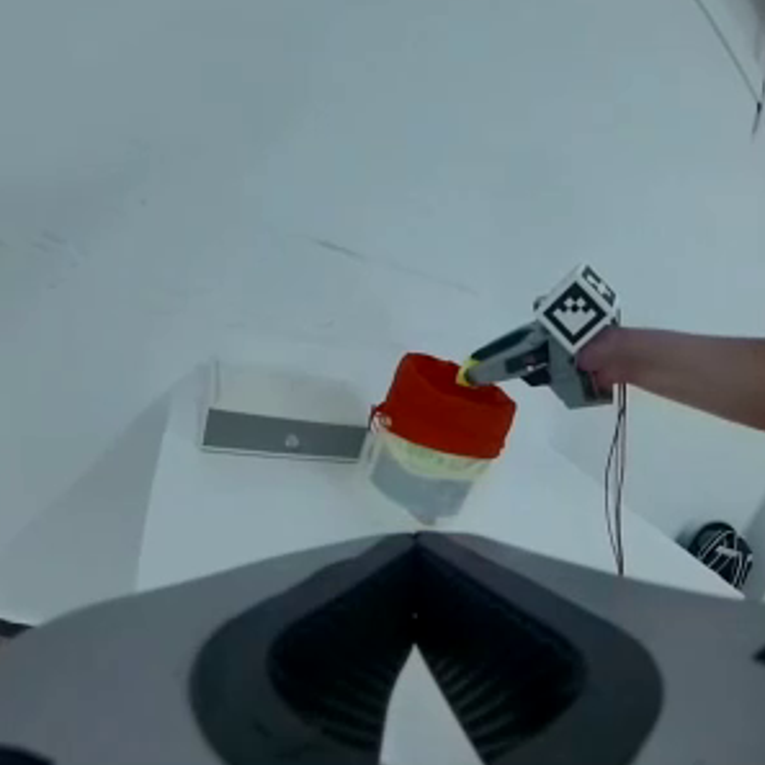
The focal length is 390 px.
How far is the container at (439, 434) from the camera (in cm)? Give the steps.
Actual size ≈ 16.7 cm
Edge pixels: (374, 408), (484, 469)
Size in pixels = √((484 - 374)² + (469 - 408)²) = 126 px
Depth = focal length × actual size / size in pixels = 390 × 16.7 / 126 = 51.7 cm
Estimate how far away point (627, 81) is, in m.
0.72
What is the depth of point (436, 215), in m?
0.65
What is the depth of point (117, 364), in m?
0.51
